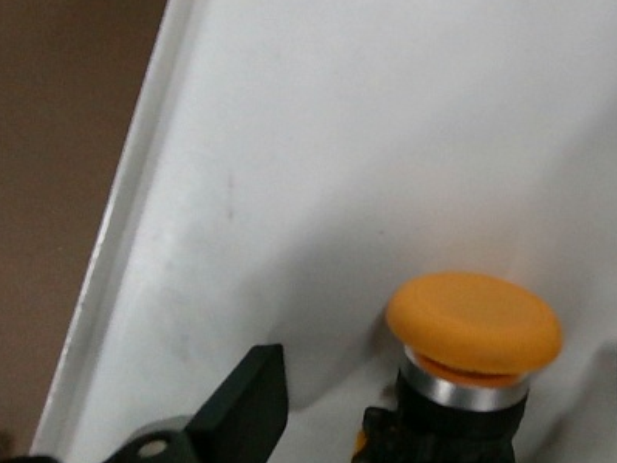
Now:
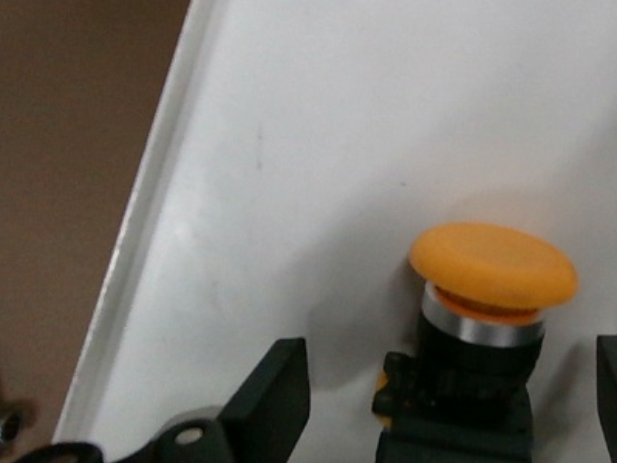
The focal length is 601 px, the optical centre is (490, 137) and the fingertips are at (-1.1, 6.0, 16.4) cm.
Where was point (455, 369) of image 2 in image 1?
[435, 434]
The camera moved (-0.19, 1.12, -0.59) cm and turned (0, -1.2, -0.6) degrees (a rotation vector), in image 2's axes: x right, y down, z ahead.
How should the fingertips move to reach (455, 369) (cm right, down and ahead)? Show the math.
In image 1: (435, 434)
Lens distortion: small
Without the rotation = (435, 434) rotated by (0, 1.2, 0.6) degrees = (445, 433)
Shift in y = 433 - 369 = 64 px
Pixels from centre = 433 - 137 = 296 px
Depth = (focal length * move down - pixels from centre * move ahead) / shift = (601 * 1.12 - 296 * (-0.59)) / 64 = (673.12 - (-174.64)) / 64 = 847.76 / 64 = 13.2 cm
Right of the camera = (x - centre x) * depth / focal length = (455 - 490) * 13.2 / 601 = -0.8 cm
Down from the camera = (y - centre y) * depth / focal length = (369 - 137) * 13.2 / 601 = 5.1 cm
From the fingertips = (right, down, depth) - fingertips = (-0.8, 5.1, 13.2) - (-1.1, 6.0, 16.4) = (0.3, -0.9, -3.2) cm
If I closed now, would that point be between the fingertips? maybe
